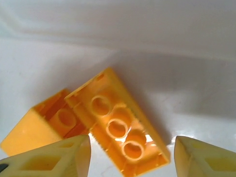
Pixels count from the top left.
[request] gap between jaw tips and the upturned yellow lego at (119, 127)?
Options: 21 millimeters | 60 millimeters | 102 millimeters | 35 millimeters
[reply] 21 millimeters
